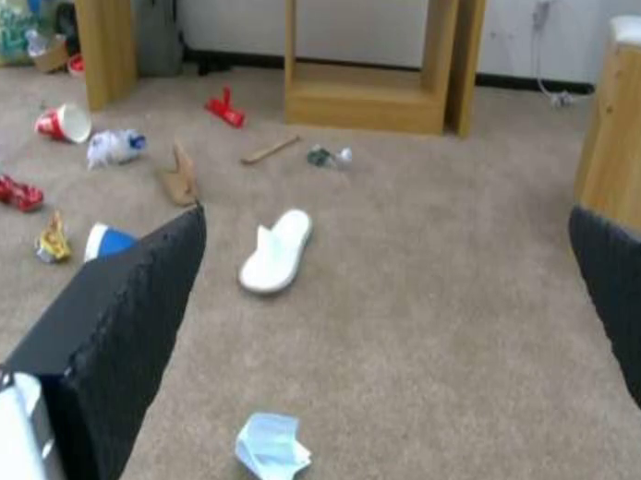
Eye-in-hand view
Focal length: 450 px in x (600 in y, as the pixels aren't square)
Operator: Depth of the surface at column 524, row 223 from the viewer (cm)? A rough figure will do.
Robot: 118 cm.
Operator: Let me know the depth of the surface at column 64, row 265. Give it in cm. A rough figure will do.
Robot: 97 cm.
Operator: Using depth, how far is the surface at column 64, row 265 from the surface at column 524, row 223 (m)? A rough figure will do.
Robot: 1.12 m.
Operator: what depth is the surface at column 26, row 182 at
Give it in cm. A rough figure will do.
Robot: 122 cm.
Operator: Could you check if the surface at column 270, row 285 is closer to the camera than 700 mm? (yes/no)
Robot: No.
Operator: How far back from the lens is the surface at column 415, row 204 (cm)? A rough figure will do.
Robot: 123 cm.
